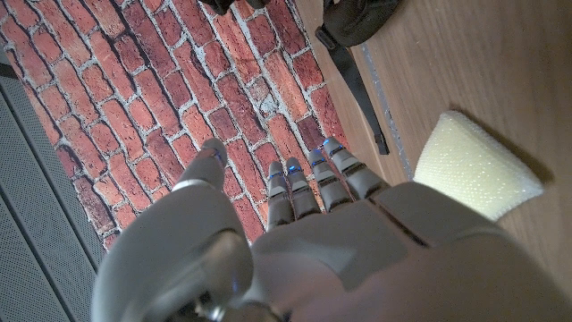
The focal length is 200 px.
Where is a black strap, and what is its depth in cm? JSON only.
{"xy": [342, 59], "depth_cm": 31.8}
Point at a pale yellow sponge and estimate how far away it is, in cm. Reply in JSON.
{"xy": [469, 168], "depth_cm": 15.5}
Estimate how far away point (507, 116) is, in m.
0.133
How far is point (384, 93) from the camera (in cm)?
27.1
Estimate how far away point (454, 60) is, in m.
0.154
